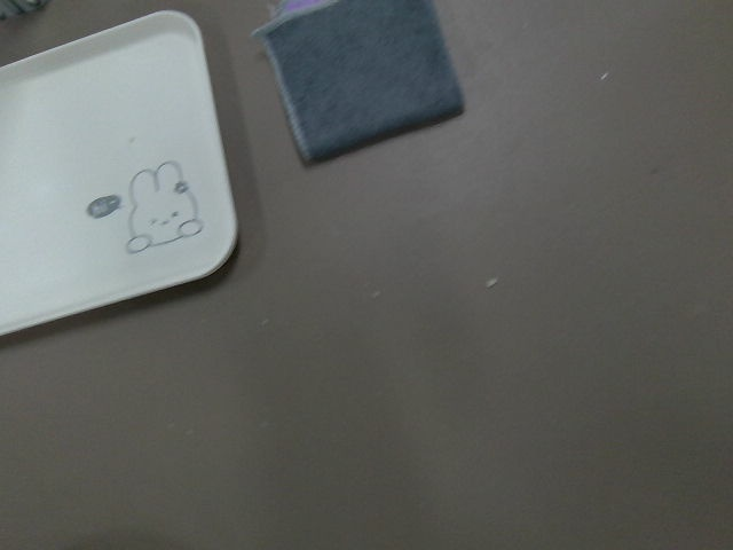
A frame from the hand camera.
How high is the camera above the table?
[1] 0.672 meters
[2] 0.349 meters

2

